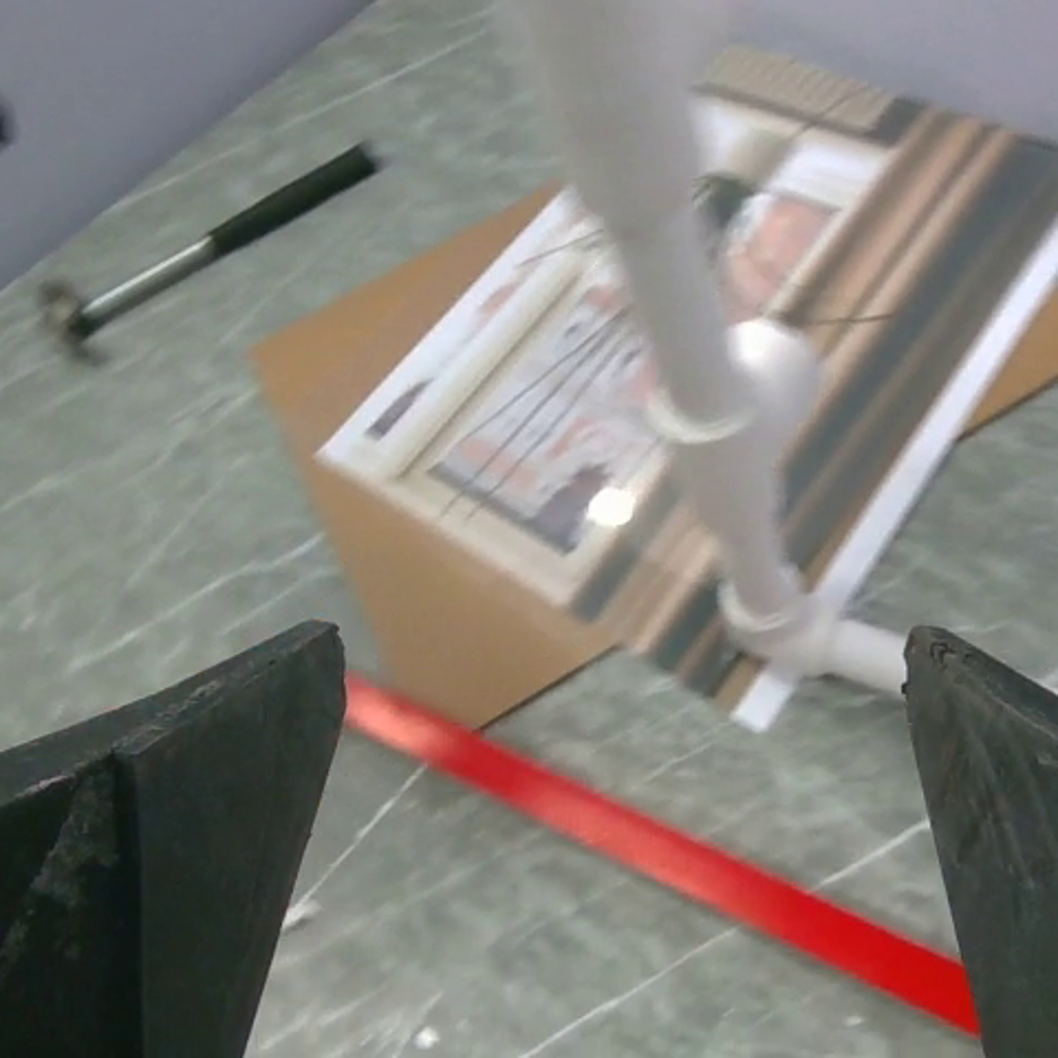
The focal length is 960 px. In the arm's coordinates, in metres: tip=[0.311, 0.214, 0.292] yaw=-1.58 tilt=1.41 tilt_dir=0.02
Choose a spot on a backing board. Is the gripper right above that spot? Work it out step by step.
Backing board: pixel (411, 574)
Spot straight below the gripper: (758, 912)
Offset right in the image ≈ -0.172 m
Offset up in the image ≈ 0.170 m
Image right, in the arm's axes = (cos(yaw), sin(yaw)) = (cos(-1.58), sin(-1.58)) = (-0.009, -1.000)
Image up, in the arm's axes = (-sin(yaw), cos(yaw)) = (1.000, -0.009)
Move = offset right * image right + offset up * image up = -0.172 * (-0.009, -1.000) + 0.170 * (1.000, -0.009) = (0.172, 0.170) m
Target = tip + move = (0.311, 0.214) + (0.172, 0.170) = (0.483, 0.384) m
Distance to move = sqrt(0.172^2 + 0.170^2) = 0.242 m
Lined up (within 0.02 m)? 0.242 >= 0.02, so no
